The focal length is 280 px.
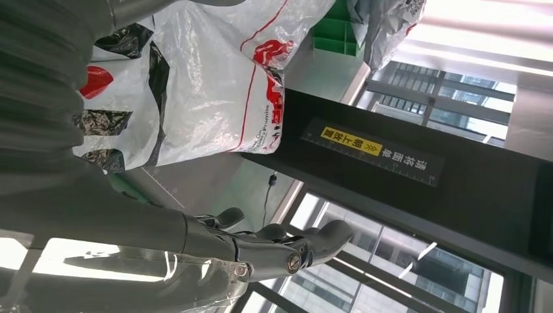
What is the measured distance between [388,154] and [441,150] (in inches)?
2.30

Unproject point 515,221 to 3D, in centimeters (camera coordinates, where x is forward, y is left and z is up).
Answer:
(26.5, -22.9, -5.8)

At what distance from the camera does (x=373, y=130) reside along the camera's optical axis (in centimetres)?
34.8

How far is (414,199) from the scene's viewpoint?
295 millimetres

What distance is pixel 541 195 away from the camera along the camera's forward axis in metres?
0.272

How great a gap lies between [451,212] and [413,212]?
3.6 centimetres

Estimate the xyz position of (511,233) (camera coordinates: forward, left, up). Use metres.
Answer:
(0.261, -0.221, -0.069)

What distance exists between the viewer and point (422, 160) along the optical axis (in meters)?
0.315

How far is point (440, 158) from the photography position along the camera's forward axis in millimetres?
312

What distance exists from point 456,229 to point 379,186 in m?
0.082

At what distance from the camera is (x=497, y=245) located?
258mm

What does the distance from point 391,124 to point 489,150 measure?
106mm

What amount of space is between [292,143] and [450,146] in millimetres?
183

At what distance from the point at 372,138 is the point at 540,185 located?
0.549ft

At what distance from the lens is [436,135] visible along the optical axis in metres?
0.328

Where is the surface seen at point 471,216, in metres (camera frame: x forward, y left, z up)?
(0.275, -0.194, -0.056)

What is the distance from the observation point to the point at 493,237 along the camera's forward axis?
262 millimetres

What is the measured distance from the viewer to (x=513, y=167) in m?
0.291
